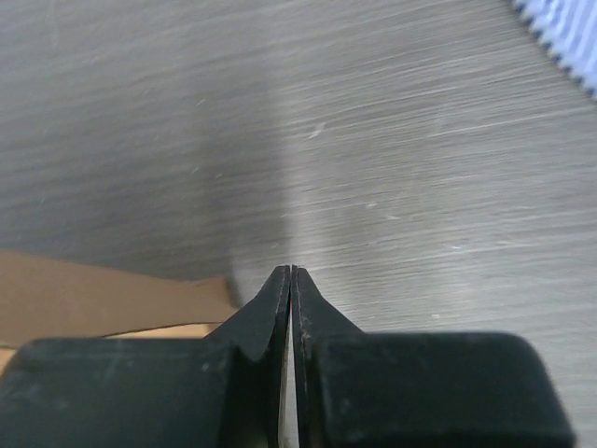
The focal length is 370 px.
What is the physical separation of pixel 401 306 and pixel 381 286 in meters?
0.022

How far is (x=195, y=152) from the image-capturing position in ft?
1.010

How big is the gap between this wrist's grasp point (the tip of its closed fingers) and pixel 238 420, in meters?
0.103

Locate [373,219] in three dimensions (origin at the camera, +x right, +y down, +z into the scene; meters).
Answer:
(0.062, -0.007, 0.282)

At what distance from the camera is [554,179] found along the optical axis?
10.23 inches

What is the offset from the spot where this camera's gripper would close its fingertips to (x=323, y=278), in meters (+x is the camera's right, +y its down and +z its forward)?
(0.026, 0.022, 0.140)

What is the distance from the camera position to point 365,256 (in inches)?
11.16

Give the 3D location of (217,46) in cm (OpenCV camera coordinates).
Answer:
(-6.3, -15.2, 30.4)

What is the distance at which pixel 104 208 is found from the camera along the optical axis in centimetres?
32.3

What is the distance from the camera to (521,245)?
0.264 metres

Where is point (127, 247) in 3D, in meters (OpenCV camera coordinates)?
(-0.145, 0.017, 0.319)

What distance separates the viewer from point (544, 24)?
256 millimetres

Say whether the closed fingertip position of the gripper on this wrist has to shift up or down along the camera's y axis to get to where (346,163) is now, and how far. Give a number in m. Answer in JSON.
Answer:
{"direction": "up", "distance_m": 0.068}

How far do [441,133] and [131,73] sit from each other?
0.265 m

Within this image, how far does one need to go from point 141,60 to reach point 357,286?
10.48 inches

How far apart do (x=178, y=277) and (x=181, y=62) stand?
7.22 inches

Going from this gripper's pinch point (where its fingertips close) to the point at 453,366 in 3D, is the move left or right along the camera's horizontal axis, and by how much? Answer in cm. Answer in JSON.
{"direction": "right", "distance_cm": 1.6}

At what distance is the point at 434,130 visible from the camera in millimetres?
274

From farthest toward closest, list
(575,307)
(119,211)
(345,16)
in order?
(119,211) → (345,16) → (575,307)

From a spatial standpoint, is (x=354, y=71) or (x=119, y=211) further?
(x=119, y=211)

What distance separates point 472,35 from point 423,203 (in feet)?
0.422

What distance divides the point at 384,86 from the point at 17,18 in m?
0.343

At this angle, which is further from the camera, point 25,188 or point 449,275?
point 25,188

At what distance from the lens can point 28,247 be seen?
337 mm

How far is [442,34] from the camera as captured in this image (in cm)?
27.3

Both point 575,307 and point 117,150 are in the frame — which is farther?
point 117,150

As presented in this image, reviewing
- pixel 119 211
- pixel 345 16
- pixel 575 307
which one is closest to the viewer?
pixel 575 307
